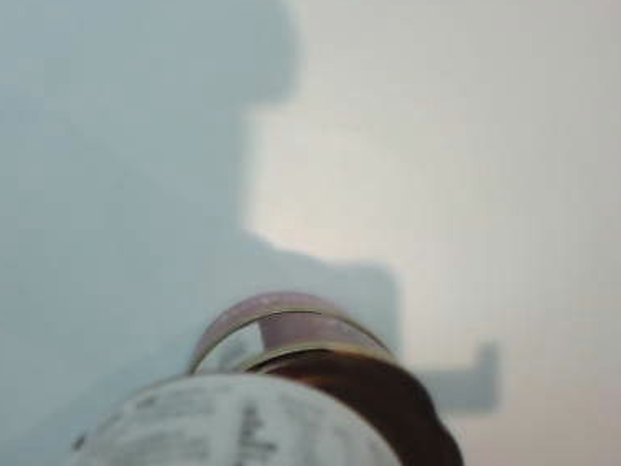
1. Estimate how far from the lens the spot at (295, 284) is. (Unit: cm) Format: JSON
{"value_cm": 20.1}
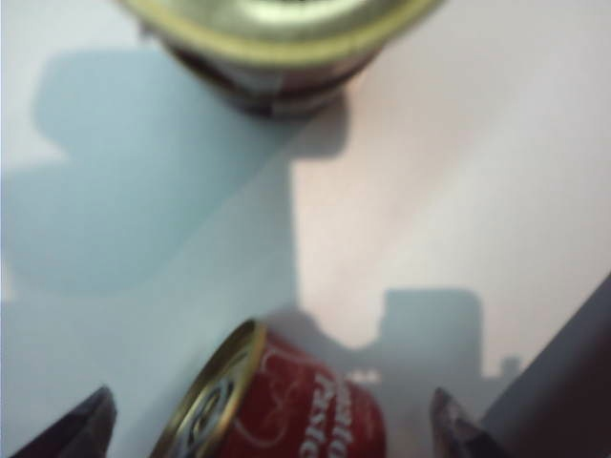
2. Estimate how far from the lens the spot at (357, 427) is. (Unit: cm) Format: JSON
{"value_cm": 9.8}
